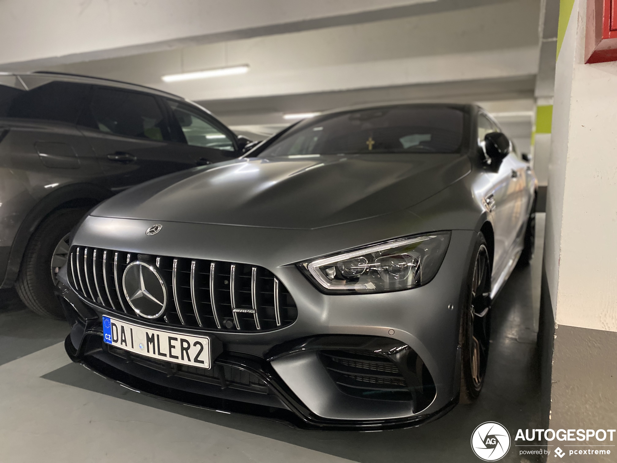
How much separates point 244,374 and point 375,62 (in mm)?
8268

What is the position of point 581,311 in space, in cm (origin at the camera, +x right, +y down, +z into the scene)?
(70, 21, 117)

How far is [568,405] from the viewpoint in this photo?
1.20 meters

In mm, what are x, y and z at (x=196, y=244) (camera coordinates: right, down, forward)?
(-336, 39, 1362)

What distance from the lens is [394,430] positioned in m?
1.39

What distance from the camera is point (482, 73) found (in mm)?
7816

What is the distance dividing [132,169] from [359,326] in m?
2.03

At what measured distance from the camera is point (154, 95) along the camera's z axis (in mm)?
3197

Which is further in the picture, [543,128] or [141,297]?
[543,128]

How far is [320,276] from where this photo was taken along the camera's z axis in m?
1.25

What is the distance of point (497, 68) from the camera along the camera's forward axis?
25.3 feet

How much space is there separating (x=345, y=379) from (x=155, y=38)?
5219 mm

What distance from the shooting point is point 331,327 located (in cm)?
122

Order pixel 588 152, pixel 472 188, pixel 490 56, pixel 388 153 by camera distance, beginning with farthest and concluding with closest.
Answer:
pixel 490 56 > pixel 388 153 > pixel 472 188 > pixel 588 152

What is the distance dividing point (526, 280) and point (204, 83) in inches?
374

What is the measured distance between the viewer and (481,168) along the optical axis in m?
1.99

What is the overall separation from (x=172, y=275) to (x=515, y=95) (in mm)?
12052

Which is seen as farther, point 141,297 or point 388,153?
point 388,153

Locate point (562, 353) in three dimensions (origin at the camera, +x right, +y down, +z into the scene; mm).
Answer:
(667, 321, 1193)

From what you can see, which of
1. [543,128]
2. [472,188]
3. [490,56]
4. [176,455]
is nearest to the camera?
[176,455]

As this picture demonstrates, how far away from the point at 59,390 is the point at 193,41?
4.59 meters

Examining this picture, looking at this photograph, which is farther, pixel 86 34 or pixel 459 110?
pixel 86 34

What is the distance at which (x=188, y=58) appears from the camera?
992 centimetres
